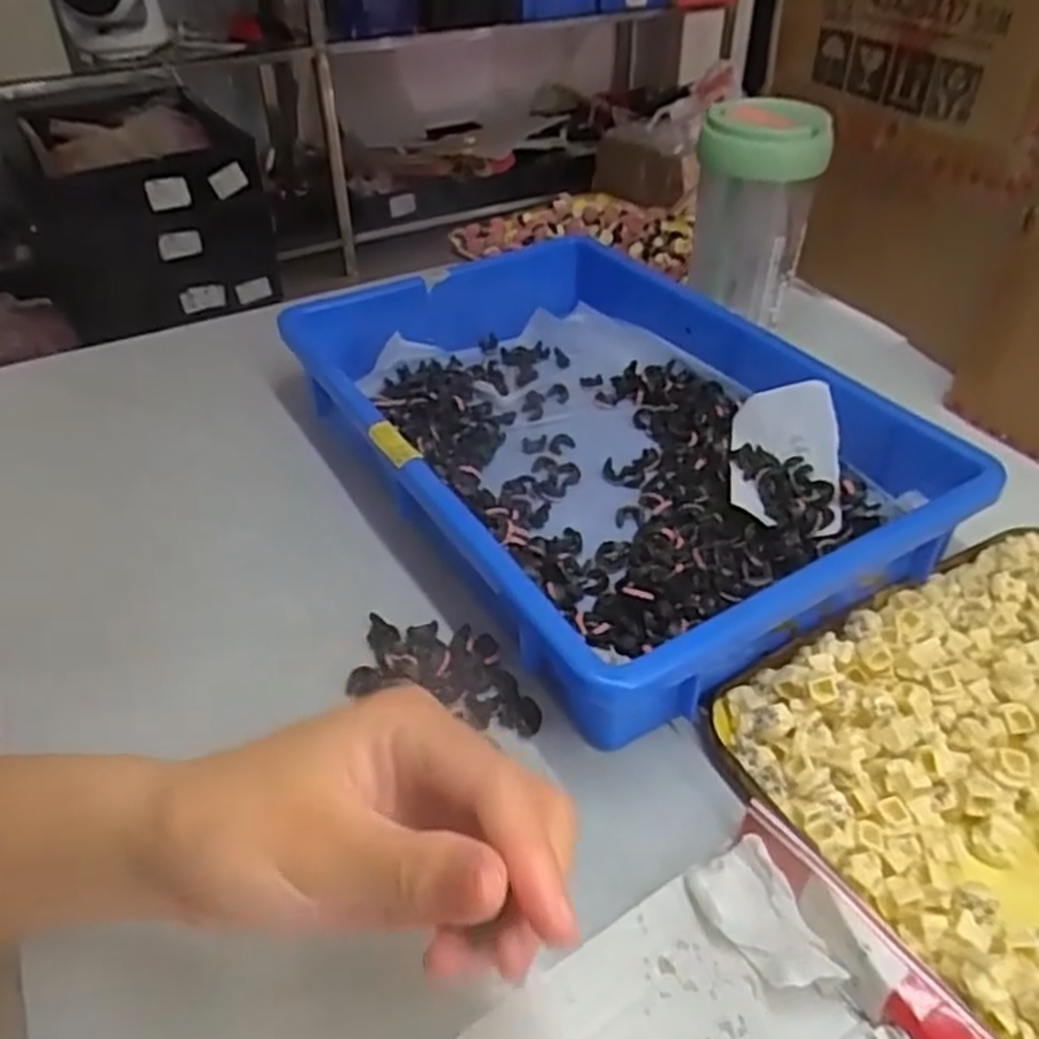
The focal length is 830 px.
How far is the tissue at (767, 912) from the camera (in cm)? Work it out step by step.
Opposite edges: (744, 836), (839, 982)
Physical size ≈ 6.1 cm
Size in pixels = sqrt((839 - 744)^2 + (982 - 836)^2) = 174 px
Depth = focal length * physical size / size in pixels = 830 * 6.1 / 174 = 29.1 cm
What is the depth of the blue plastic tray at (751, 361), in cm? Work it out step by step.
Opposite edges: (347, 291), (689, 711)
Physical size ≈ 31.6 cm
Size in pixels = sqrt((689 - 347)^2 + (711 - 291)^2) = 542 px
Depth = focal length * physical size / size in pixels = 830 * 31.6 / 542 = 48.4 cm
